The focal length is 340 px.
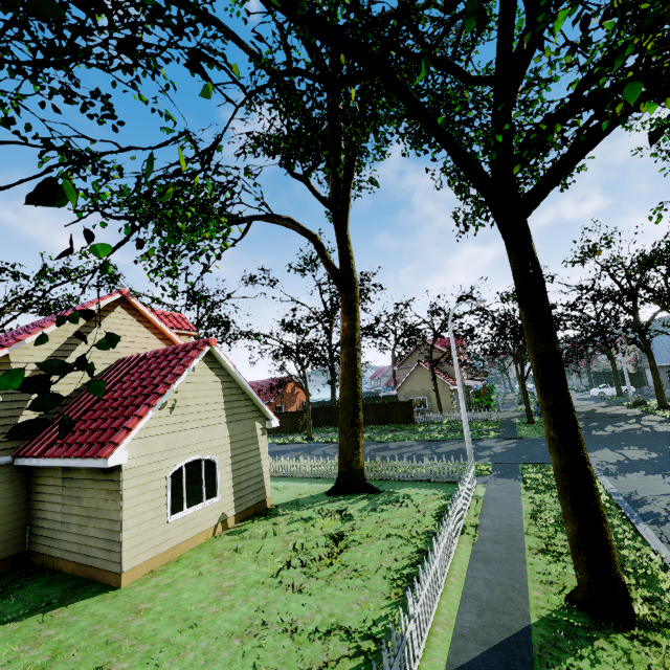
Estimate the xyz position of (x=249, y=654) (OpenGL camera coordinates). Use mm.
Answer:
(-1495, -5605, -5871)

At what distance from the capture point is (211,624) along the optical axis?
22.2ft

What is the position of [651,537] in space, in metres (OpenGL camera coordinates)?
(8.31, -5.31, -8.79)

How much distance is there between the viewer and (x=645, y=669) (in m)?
5.01

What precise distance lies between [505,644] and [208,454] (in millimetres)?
9272

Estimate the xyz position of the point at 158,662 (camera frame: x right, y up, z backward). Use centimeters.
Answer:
(-312, -579, -593)

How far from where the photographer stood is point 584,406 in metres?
36.0

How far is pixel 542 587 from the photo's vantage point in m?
7.04

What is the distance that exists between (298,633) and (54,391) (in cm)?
1161

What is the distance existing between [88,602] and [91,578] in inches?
51.9

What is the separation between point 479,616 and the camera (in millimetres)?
6387

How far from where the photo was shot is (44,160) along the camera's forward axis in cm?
779

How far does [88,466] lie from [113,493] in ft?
3.22

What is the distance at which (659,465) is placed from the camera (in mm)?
14383

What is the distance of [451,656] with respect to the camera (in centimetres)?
552

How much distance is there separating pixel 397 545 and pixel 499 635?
365 cm

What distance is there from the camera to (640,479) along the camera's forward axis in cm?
1291

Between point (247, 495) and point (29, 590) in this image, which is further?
point (247, 495)

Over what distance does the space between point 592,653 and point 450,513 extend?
3873 mm

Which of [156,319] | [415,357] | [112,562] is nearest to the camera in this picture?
[112,562]

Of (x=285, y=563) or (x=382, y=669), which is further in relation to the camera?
(x=285, y=563)

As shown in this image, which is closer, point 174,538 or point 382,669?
point 382,669

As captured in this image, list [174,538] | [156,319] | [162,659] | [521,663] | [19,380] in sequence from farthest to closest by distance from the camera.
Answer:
[156,319]
[174,538]
[162,659]
[521,663]
[19,380]
